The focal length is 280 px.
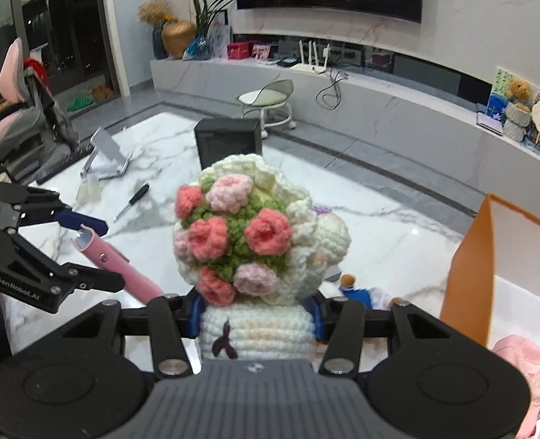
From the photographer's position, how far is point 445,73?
1135mm

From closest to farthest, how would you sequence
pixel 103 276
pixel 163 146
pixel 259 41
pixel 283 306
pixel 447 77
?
pixel 283 306 < pixel 103 276 < pixel 163 146 < pixel 447 77 < pixel 259 41

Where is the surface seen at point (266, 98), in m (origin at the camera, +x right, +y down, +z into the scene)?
(-0.015, -0.635, 1.387)

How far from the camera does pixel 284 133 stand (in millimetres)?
1508

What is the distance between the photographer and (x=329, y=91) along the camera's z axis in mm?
1386

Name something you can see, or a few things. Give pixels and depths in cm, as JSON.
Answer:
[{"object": "orange box", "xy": [469, 266], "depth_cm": 25.0}, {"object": "crocheted doll", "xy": [253, 243], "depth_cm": 8.7}]

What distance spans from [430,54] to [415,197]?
80.4 cm

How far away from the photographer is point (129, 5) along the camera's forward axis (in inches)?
73.97

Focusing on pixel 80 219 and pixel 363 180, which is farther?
pixel 363 180

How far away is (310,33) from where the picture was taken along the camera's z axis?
1485mm

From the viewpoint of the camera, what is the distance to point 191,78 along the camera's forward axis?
2.00m

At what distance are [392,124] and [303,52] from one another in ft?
2.40

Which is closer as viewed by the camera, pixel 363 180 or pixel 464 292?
pixel 464 292

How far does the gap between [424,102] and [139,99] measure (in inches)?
92.29

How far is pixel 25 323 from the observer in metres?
0.26

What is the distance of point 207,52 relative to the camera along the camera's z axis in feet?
6.21

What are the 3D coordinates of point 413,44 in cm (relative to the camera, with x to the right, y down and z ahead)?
(77.8, -92.3, 114.3)

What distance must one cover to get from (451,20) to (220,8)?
162.5 cm
